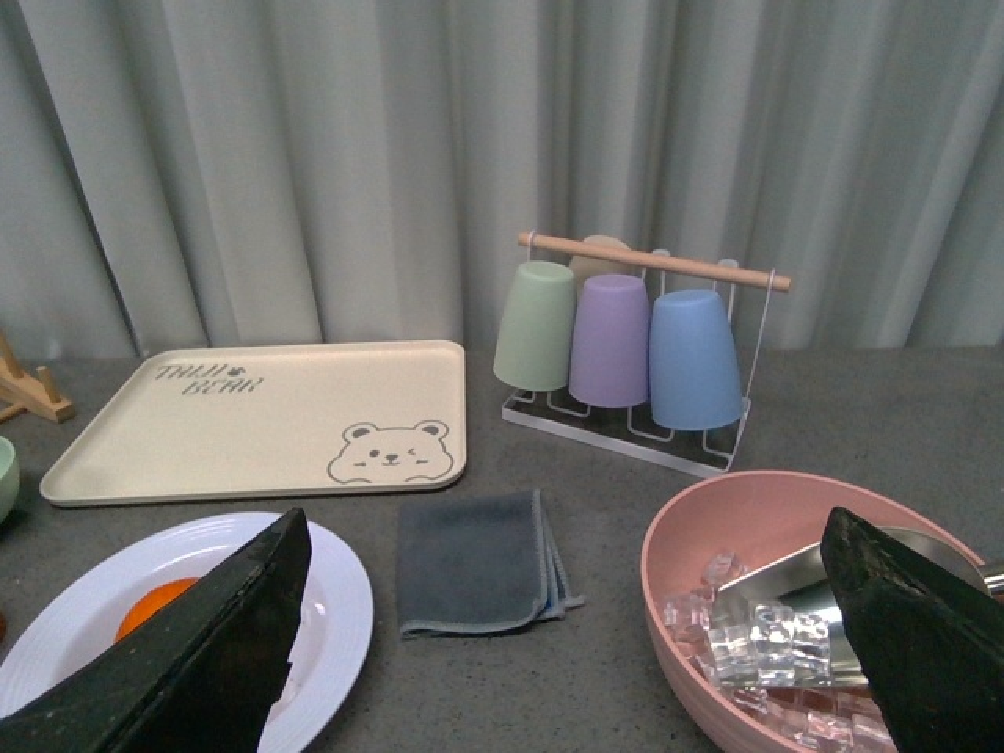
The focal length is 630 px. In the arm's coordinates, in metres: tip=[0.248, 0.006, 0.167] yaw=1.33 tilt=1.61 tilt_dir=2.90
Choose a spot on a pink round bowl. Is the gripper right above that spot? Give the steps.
Pink round bowl: at (691, 542)
Going straight down, the gripper lands: below the image
Offset right in the image ≈ 0.112 m
Offset up in the image ≈ 0.239 m
Image right, in the arm's axes = (cos(yaw), sin(yaw)) = (cos(1.33), sin(1.33)) = (0.238, 0.971)
Image up, in the arm's axes = (-sin(yaw), cos(yaw)) = (-0.971, 0.238)
Move = offset right × image right + offset up × image up = 0.112 × (0.238, 0.971) + 0.239 × (-0.971, 0.238) = (-0.205, 0.166) m
New position = tip + move = (0.248, 0.006) + (-0.205, 0.166) = (0.043, 0.172) m
Distance to move = √((-0.205)² + 0.166²) = 0.264 m
Lined up (within 0.02 m)? 0.264 ≥ 0.02, so no
